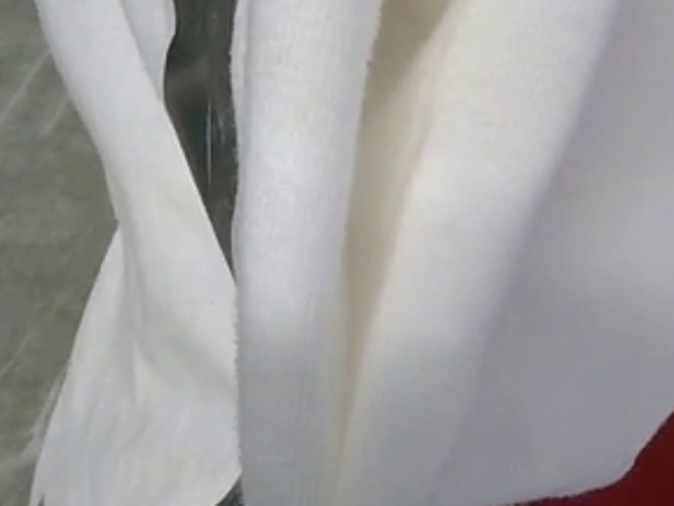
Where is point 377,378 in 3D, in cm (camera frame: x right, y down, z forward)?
(0.4, 1.3, 9.2)

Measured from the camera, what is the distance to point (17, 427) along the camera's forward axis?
14.40 inches

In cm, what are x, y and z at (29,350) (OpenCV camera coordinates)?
(-12.4, 3.9, 37.1)

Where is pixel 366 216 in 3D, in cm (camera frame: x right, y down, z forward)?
(0.3, -0.3, 9.2)

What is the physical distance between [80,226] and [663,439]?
0.262 m

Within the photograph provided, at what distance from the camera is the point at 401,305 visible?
0.091 metres

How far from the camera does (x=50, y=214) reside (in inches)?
14.98

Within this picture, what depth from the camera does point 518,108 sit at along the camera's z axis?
0.302 ft

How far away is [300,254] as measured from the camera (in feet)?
0.277

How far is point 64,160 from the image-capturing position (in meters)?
0.385

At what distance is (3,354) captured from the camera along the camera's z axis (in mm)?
368

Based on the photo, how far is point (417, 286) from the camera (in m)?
0.091

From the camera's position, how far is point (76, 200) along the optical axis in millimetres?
384
